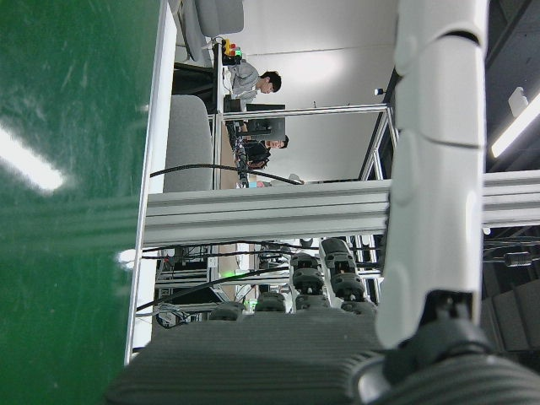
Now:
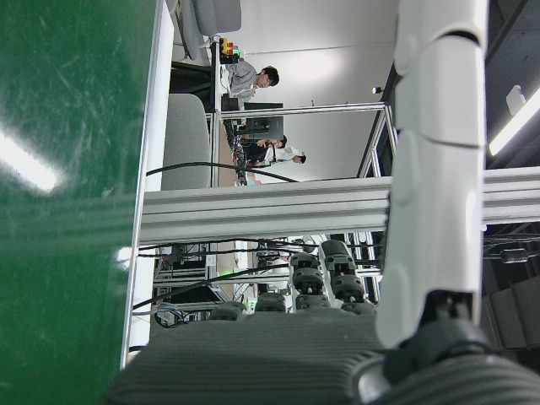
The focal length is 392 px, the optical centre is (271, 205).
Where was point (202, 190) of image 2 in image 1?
[204, 192]
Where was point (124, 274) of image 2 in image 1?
[127, 276]
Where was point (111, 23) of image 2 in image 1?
[115, 25]
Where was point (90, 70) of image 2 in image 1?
[93, 72]
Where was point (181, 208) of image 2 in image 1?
[183, 210]
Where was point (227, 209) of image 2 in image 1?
[229, 211]
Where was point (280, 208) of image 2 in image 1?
[282, 210]
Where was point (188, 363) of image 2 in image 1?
on the gripper
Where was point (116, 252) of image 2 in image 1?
[118, 254]
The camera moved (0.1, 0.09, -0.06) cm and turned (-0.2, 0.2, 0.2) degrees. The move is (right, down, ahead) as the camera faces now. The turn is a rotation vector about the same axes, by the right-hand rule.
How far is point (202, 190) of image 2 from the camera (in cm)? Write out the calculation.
In image 1: (204, 192)
Lens distortion: small
Without the rotation = (204, 192) rotated by (0.2, -0.2, -0.2) degrees = (203, 191)
Disparity in x = 203 - 202 = 1 px, too small to triangulate
Depth by eye ≈ 48.4 cm
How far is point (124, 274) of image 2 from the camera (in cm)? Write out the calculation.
In image 1: (127, 276)
Lens distortion: small
Without the rotation = (127, 276) rotated by (0.2, -0.2, -0.2) degrees = (126, 275)
Disparity in x = 126 - 124 = 2 px, too small to triangulate
Depth by eye ≈ 31.1 cm
